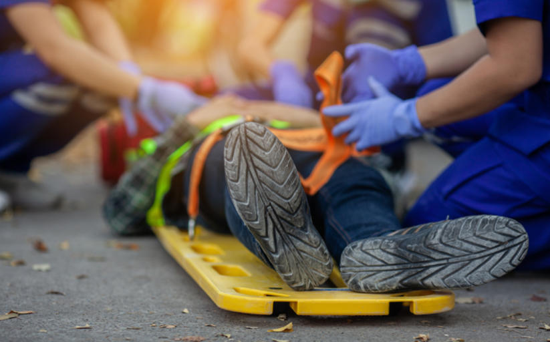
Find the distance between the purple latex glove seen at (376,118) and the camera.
~1.6m
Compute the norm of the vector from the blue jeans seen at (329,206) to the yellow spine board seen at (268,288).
~0.2m
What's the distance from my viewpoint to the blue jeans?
~1.5m
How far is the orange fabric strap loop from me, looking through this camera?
~1.6m
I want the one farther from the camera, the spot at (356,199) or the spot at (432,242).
The spot at (356,199)
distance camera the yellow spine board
~1.3m
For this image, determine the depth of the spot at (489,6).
~1.4m
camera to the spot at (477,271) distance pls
~1.2m
